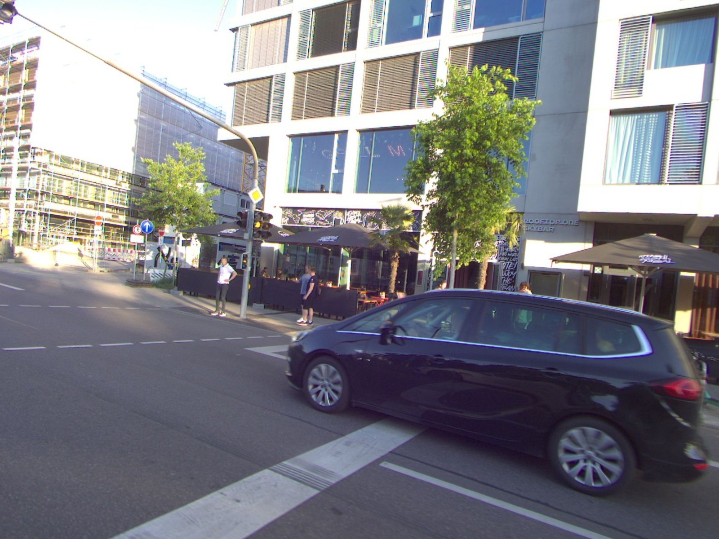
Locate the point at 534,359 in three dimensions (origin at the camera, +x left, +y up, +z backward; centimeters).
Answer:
(-162, -81, -418)

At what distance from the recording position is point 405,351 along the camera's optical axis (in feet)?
15.6

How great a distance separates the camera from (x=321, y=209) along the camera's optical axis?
2238 cm

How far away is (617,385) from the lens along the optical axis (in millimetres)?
3761

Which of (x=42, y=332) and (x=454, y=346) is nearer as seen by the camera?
(x=454, y=346)

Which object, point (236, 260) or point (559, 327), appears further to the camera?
point (236, 260)

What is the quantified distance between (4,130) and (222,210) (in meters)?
23.1

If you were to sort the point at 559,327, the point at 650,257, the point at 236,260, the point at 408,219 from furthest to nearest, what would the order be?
the point at 236,260, the point at 408,219, the point at 650,257, the point at 559,327

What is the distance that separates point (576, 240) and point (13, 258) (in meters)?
31.7

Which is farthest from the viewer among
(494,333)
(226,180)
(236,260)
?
(226,180)

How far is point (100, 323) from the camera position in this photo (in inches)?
385

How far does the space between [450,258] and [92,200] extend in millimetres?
48140

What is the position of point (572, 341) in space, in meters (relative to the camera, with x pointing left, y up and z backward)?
(-2.02, -0.66, -4.27)

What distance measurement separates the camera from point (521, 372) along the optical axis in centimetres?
414

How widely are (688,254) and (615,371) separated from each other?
401 inches

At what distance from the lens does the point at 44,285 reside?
17.4m

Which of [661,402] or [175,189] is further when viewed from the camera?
[175,189]

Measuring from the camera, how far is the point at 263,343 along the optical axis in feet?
32.5

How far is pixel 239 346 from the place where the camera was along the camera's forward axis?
8985mm

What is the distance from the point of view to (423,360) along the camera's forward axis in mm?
4580

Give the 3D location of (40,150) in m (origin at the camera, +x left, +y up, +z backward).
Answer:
(31.79, 11.36, -43.35)

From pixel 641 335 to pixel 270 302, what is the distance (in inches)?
536

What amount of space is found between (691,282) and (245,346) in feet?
48.1
